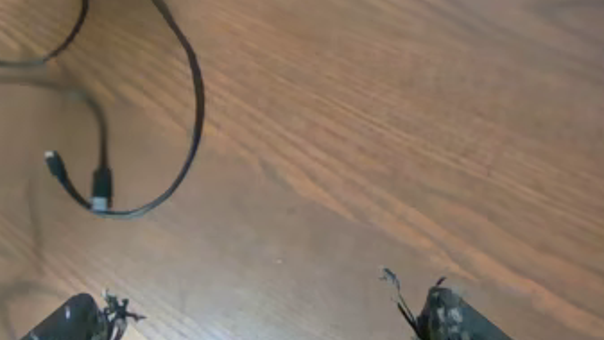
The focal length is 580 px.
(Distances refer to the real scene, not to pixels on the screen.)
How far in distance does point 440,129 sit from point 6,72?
17.90 inches

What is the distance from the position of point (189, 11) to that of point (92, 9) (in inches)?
4.44

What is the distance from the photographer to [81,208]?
548 mm

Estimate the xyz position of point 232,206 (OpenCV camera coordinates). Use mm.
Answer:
(-64, 33, 525)

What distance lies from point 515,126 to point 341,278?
194 millimetres

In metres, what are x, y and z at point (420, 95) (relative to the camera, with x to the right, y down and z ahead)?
(0.103, -0.067, 0.524)

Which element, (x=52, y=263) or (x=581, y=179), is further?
(x=52, y=263)

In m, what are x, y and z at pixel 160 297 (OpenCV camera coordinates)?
(-0.127, 0.114, 0.515)

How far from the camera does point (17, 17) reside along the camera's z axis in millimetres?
619

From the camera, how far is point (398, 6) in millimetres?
549

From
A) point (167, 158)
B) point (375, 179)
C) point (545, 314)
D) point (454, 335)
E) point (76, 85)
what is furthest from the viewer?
point (76, 85)

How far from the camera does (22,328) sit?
0.53m

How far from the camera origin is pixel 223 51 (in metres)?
0.57

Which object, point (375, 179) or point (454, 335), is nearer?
point (454, 335)

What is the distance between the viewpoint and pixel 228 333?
0.50 meters

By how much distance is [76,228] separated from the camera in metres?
0.54

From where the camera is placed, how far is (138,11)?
0.59 meters

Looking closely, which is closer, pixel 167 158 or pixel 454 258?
pixel 454 258

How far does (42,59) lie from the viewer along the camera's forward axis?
0.60m

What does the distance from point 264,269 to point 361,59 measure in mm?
210

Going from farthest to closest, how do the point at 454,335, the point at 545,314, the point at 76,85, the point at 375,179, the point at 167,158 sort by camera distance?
the point at 76,85 > the point at 167,158 > the point at 375,179 > the point at 545,314 > the point at 454,335

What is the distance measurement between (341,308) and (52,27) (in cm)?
42.3

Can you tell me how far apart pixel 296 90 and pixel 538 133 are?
0.691ft
